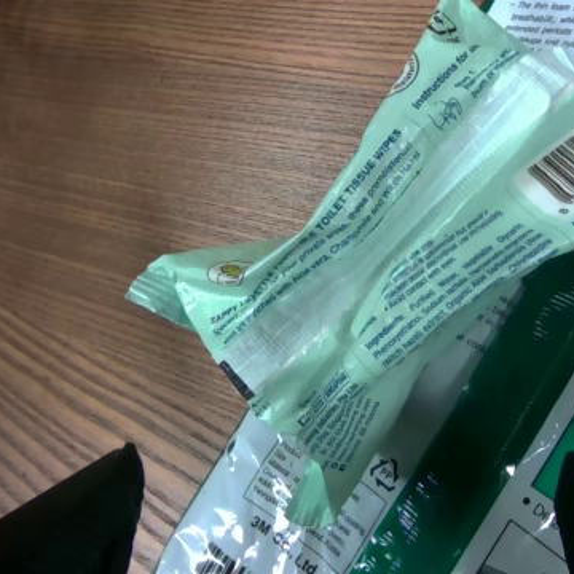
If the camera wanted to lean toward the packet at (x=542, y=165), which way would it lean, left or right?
right
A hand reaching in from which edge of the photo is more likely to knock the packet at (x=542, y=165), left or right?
right
